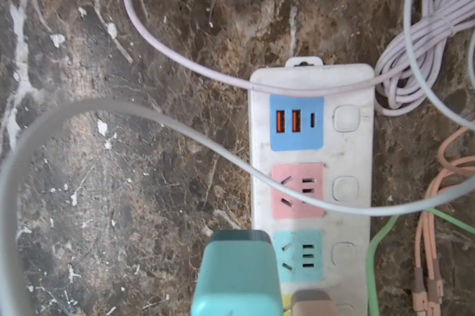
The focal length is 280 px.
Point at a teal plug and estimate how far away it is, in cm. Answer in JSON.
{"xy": [237, 304], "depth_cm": 7.4}
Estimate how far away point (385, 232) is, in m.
0.214
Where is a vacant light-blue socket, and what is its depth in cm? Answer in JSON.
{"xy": [298, 255], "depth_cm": 18.6}
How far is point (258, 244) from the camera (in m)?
0.098
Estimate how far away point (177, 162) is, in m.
0.206
